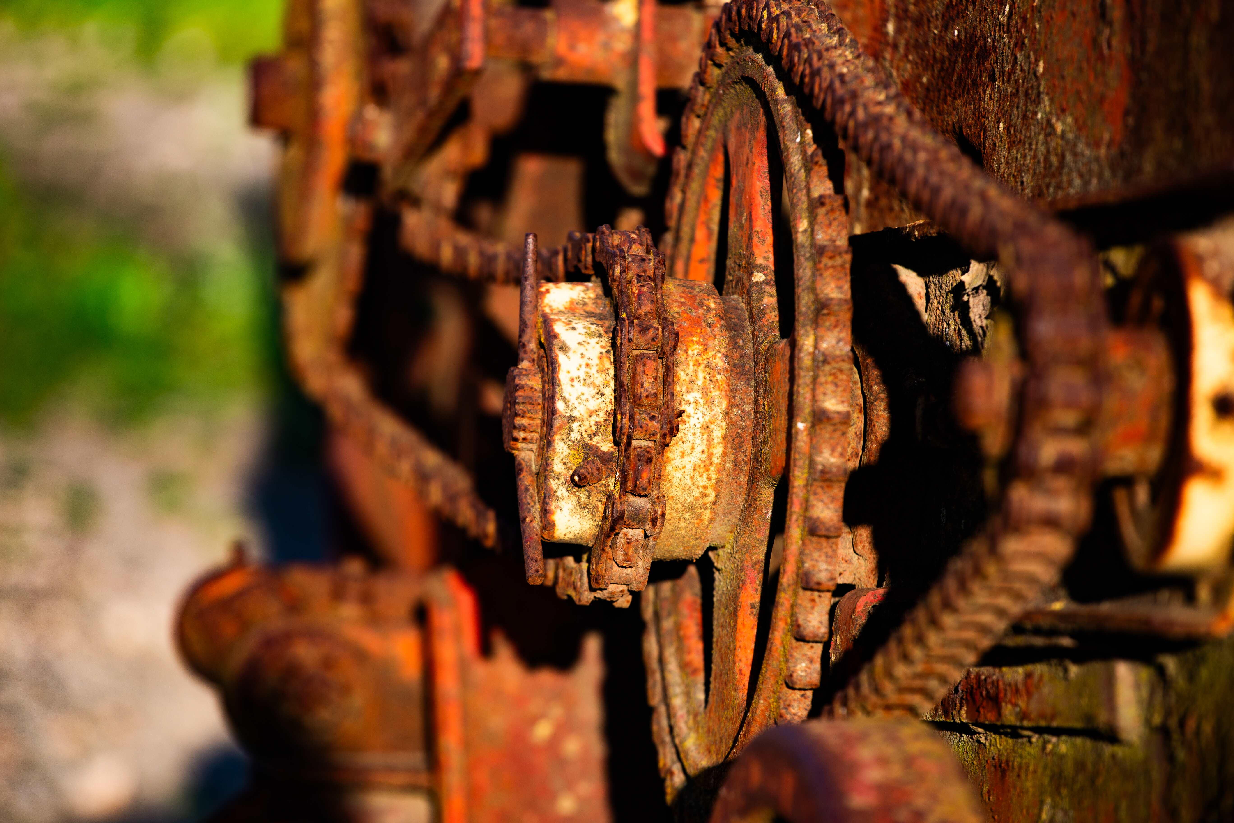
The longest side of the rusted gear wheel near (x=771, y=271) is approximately 29.0 centimeters.
